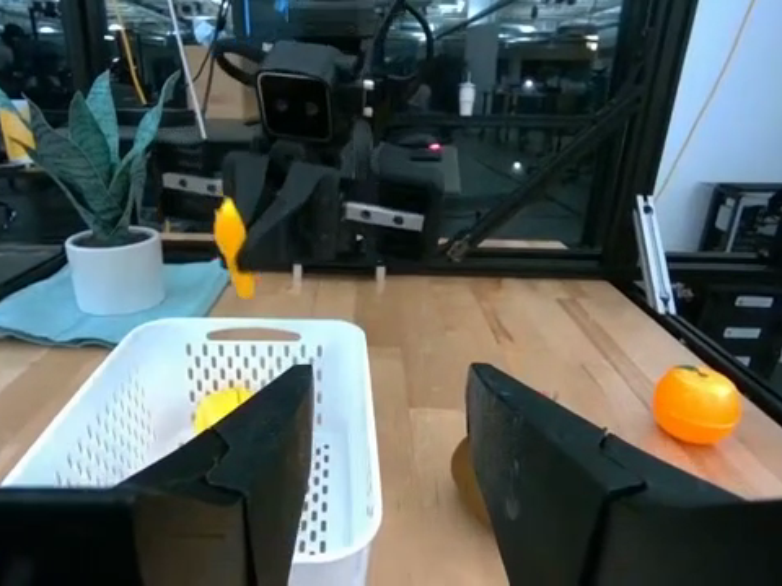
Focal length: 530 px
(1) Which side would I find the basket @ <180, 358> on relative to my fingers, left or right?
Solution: Left, I think.
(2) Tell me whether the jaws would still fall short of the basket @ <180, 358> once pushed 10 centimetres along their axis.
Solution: Yes.
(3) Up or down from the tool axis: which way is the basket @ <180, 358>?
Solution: Move down.
